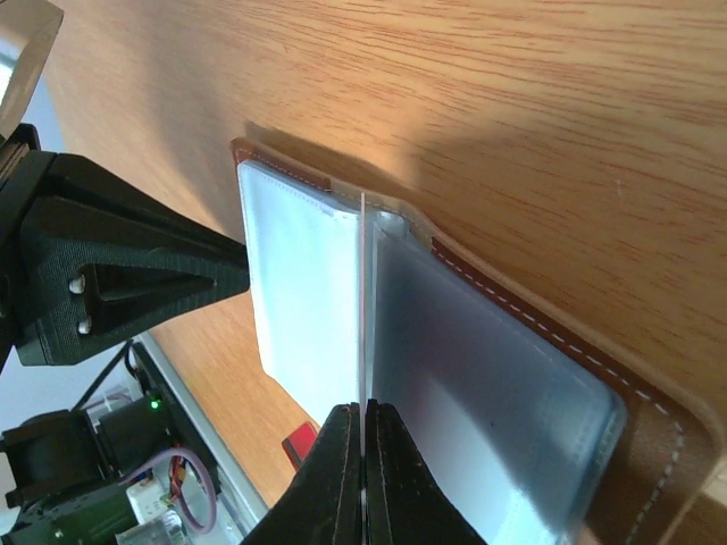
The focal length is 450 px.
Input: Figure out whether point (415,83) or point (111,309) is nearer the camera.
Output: point (415,83)
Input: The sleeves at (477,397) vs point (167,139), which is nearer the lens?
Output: sleeves at (477,397)
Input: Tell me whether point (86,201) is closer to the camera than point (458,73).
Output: No
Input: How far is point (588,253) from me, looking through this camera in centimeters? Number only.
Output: 8.0
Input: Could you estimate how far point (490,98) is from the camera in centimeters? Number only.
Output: 8.5
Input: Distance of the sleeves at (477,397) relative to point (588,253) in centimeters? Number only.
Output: 4.2
